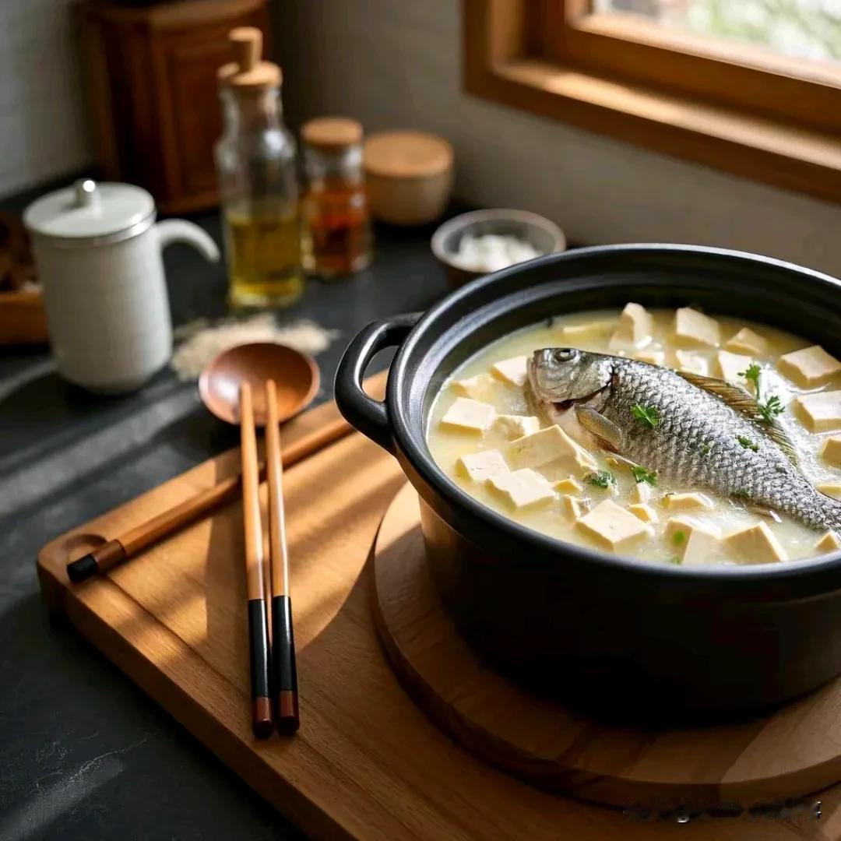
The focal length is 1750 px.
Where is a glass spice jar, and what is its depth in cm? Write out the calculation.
Location: (258, 181)
Endpoints: (244, 27), (267, 304)
Apparent size = sqrt((267 - 244)^2 + (304 - 27)^2) = 278 px
Real size ≈ 19.2 cm
Depth = focal length * real size / apparent size = 1750 * 19.2 / 278 = 120.9 cm
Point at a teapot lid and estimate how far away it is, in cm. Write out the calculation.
Location: (91, 212)
Endpoints: (23, 217), (153, 209)
Apparent size = sqrt((153 - 23)^2 + (217 - 209)^2) = 130 px
Real size ≈ 8.0 cm
Depth = focal length * real size / apparent size = 1750 * 8.0 / 130 = 107.7 cm
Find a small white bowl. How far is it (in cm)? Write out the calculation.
Location: (497, 227)
Endpoints: (433, 248), (556, 225)
Apparent size = sqrt((556 - 433)^2 + (248 - 225)^2) = 125 px
Real size ≈ 8.8 cm
Depth = focal length * real size / apparent size = 1750 * 8.8 / 125 = 123.2 cm
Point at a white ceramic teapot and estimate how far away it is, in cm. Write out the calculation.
Location: (106, 282)
Endpoints: (97, 184), (117, 392)
Apparent size = sqrt((117 - 97)^2 + (392 - 184)^2) = 209 px
Real size ≈ 13.1 cm
Depth = focal length * real size / apparent size = 1750 * 13.1 / 209 = 109.7 cm
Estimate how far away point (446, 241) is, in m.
1.234
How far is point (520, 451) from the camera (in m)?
0.915
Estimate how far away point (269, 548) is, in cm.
97.5
